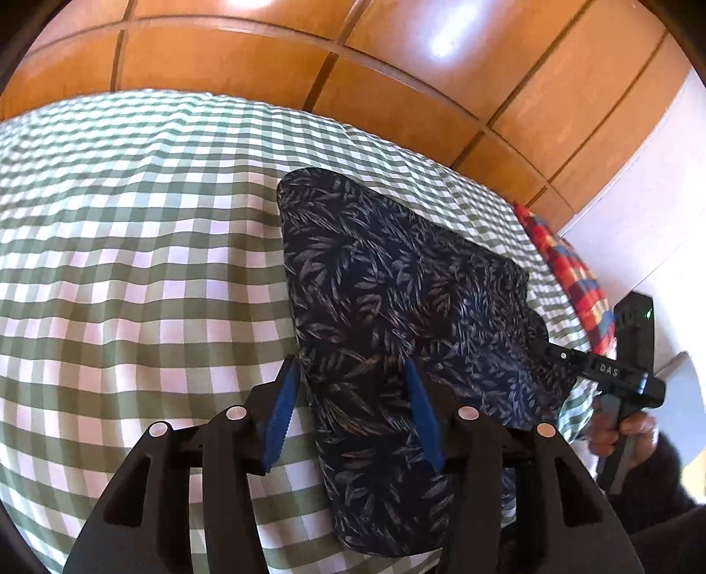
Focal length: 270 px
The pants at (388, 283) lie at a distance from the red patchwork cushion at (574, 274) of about 60.4 centimeters.
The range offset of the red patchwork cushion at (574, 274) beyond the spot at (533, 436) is 42.4 centimeters.
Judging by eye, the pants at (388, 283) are 15.8 centimeters from the camera.
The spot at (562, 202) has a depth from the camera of 80.2 centimeters.
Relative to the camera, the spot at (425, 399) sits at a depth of 8.8 centimeters.
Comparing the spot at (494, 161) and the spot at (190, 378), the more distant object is the spot at (494, 161).
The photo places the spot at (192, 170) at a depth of 19.0 centimeters.
